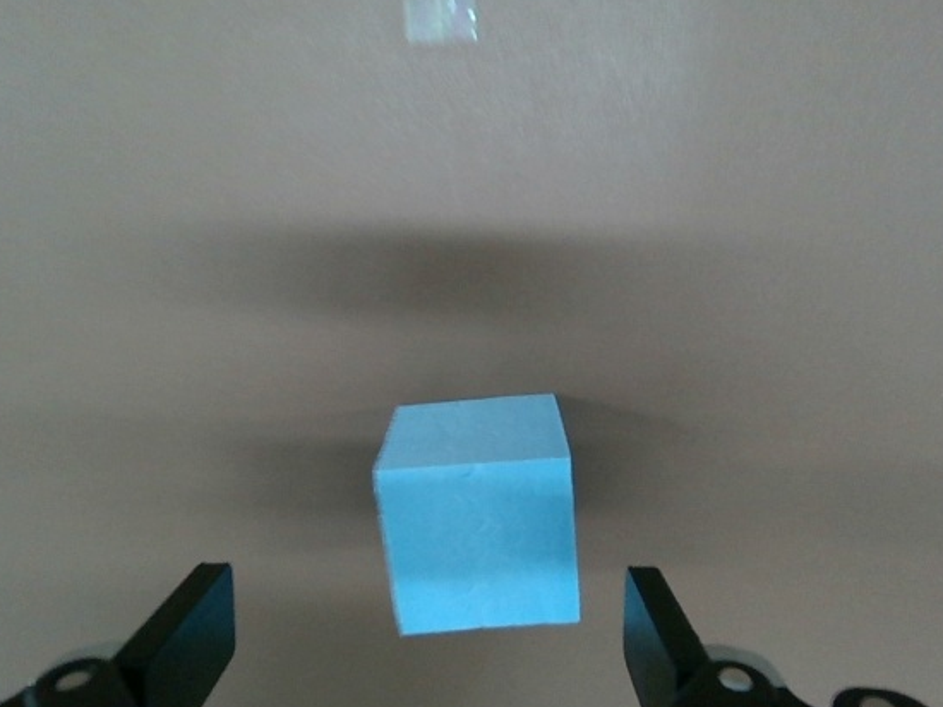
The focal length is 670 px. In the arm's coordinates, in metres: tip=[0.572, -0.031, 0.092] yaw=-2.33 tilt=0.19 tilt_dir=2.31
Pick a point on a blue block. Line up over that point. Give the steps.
Blue block: pixel (470, 474)
Where the gripper would land: (439, 514)
Offset right in the image ~ 0.010 m
Offset up in the image ~ 0.012 m
Image right, in the arm's axes = (cos(yaw), sin(yaw)) = (cos(-2.33), sin(-2.33)) = (-0.688, -0.725)
Image up, in the arm's axes = (-sin(yaw), cos(yaw)) = (0.725, -0.688)
Move = offset right * image right + offset up * image up = 0.010 * (-0.688, -0.725) + 0.012 * (0.725, -0.688) = (0.002, -0.016) m
New position = tip + move = (0.572, -0.031) + (0.002, -0.016) = (0.574, -0.047) m
Length of the move = sqrt(0.002**2 + (-0.016)**2) = 0.016 m
Lined up before the move (within 0.02 m)? 0.016 < 0.02, so yes
